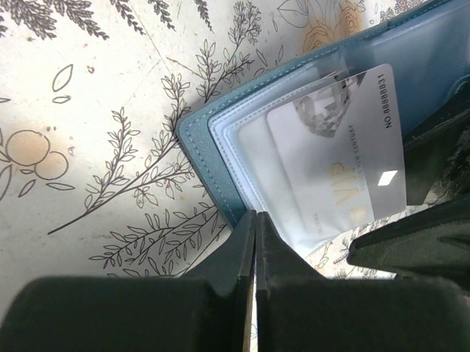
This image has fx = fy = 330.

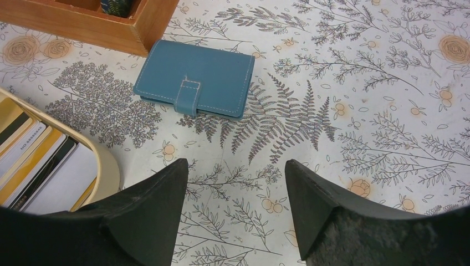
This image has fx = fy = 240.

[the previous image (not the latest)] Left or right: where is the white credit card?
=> right
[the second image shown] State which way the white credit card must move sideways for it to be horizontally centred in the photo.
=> right
